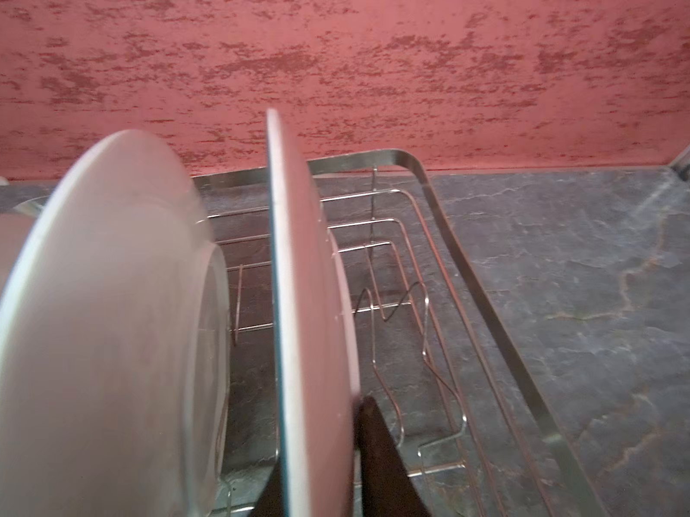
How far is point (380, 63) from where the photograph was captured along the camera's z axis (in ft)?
0.985

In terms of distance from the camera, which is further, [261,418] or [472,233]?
[472,233]

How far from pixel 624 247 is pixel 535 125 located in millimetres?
159

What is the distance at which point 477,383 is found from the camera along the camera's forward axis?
0.240 metres

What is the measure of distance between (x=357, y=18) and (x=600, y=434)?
375 mm

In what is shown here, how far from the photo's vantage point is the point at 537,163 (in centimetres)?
40.6

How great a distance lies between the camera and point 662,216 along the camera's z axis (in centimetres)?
33.2

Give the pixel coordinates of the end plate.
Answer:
(309,313)

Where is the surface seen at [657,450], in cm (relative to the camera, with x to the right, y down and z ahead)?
(21.7, 12.6, 21.5)

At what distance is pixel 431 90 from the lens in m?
0.323

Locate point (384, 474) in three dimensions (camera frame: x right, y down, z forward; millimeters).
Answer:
(8, 44, 65)

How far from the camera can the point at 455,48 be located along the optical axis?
0.955 ft

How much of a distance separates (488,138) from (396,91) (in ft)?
0.453

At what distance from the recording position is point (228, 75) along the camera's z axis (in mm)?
306

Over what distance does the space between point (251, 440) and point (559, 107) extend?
1.475ft

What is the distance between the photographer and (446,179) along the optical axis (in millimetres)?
372

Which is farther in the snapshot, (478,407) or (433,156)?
(433,156)

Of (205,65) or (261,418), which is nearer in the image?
(261,418)
